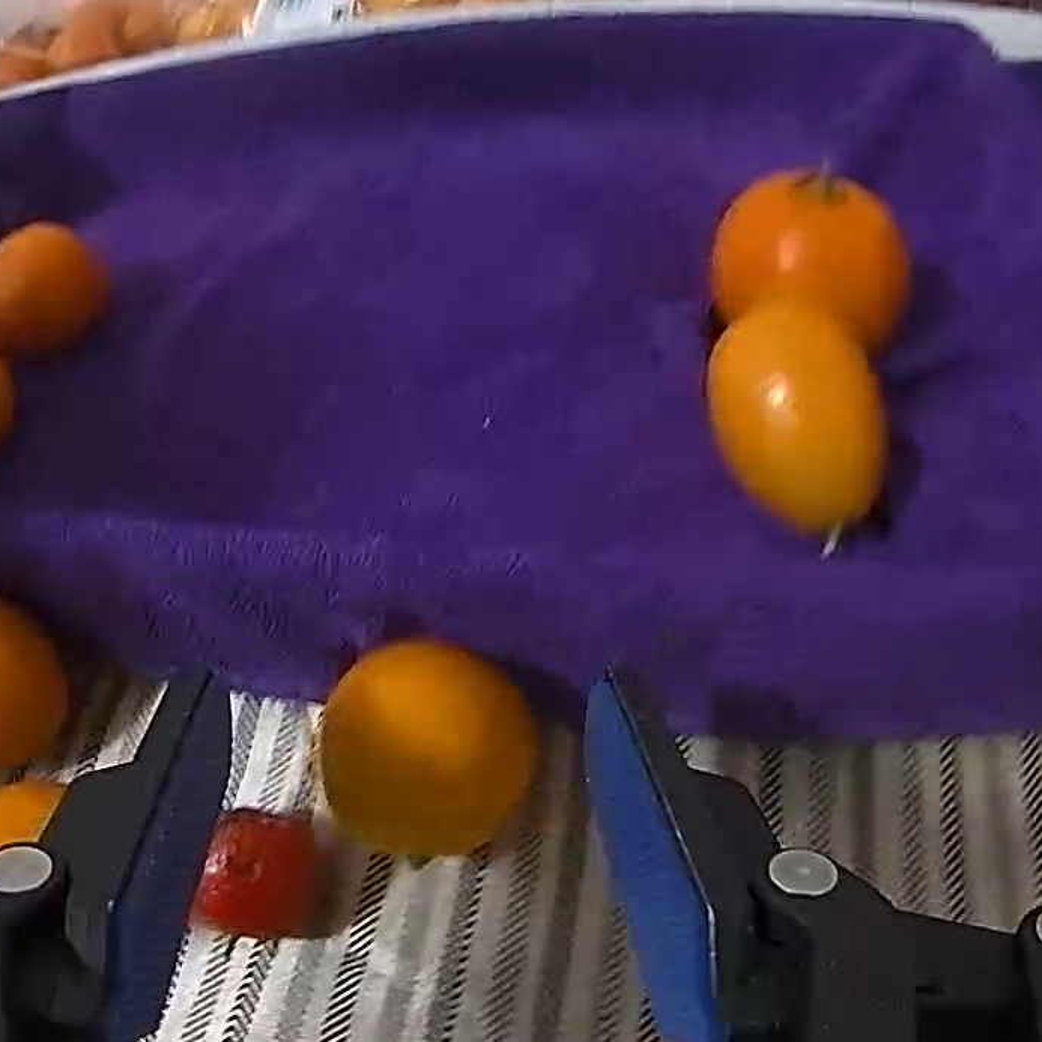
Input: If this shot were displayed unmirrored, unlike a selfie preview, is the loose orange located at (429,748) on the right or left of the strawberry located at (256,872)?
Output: right
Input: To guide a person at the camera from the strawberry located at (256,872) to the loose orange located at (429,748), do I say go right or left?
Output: right
